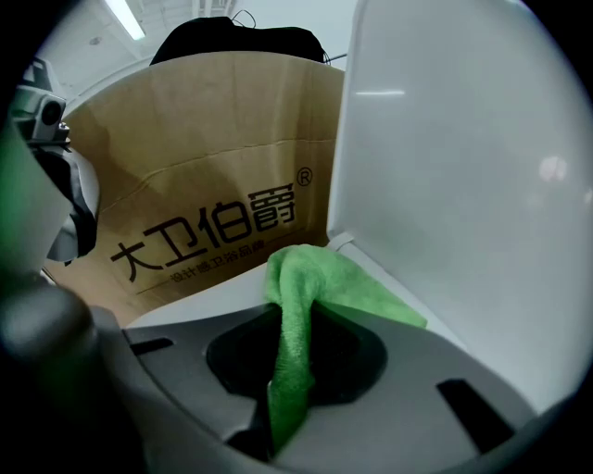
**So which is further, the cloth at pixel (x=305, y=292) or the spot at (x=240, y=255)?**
the spot at (x=240, y=255)

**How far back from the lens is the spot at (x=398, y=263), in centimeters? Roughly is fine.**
11 centimeters

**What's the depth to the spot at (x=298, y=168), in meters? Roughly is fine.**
0.23 meters

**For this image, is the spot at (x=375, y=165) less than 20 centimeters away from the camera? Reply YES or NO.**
YES

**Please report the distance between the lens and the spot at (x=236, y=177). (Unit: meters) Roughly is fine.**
0.18 meters

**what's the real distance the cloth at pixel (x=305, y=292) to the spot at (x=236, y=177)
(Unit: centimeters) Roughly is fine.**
18 centimeters

